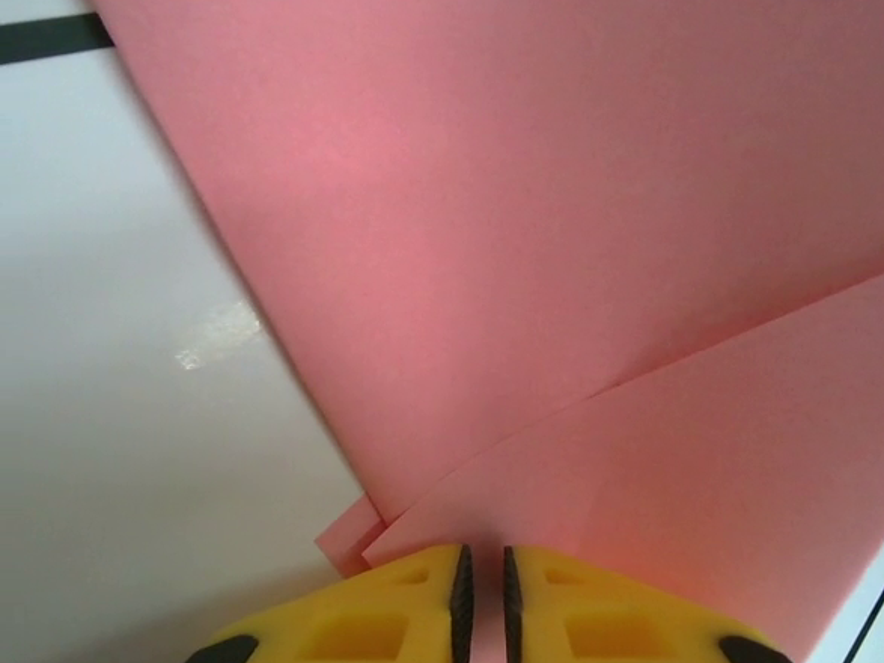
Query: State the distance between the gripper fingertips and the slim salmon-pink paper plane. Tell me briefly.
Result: Approximately 5.2 centimeters.
